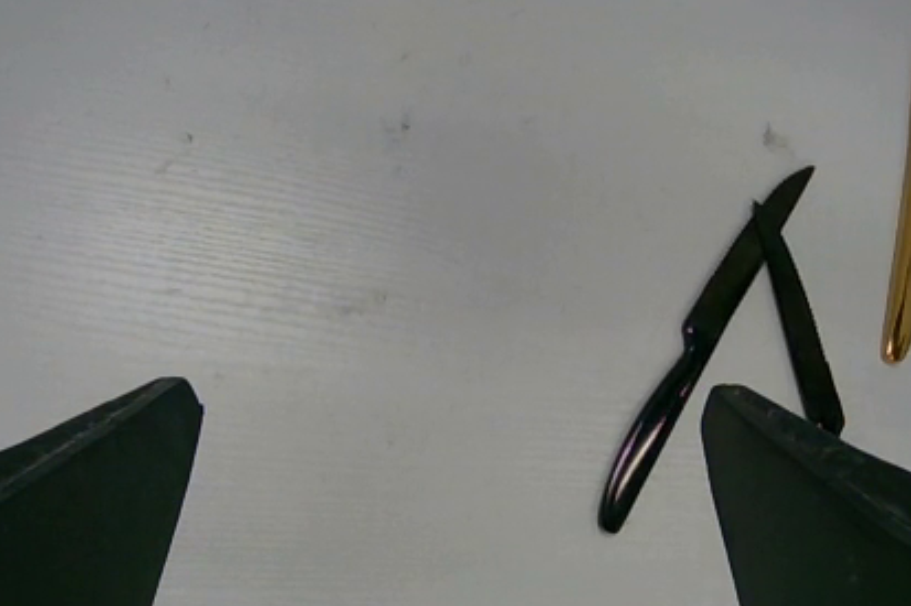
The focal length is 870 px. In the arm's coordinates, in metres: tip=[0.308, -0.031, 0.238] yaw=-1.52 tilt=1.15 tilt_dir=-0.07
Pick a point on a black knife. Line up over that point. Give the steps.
Black knife: pixel (726, 287)
Going straight down, the gripper lands at: (330, 471)
Offset right in the image ≈ 0.182 m
Offset up in the image ≈ 0.091 m
Image right, in the arm's axes = (cos(yaw), sin(yaw)) = (cos(-1.52), sin(-1.52)) = (0.051, -0.999)
Image up, in the arm's axes = (-sin(yaw), cos(yaw)) = (0.999, 0.051)
Move = offset right × image right + offset up × image up = 0.182 × (0.051, -0.999) + 0.091 × (0.999, 0.051) = (0.100, -0.177) m
Target = tip + move = (0.308, -0.031) + (0.100, -0.177) = (0.408, -0.208) m
Distance to move = √(0.100² + (-0.177)²) = 0.203 m
Lined up to begin with (within 0.02 m)? 0.203 ≥ 0.02, so no
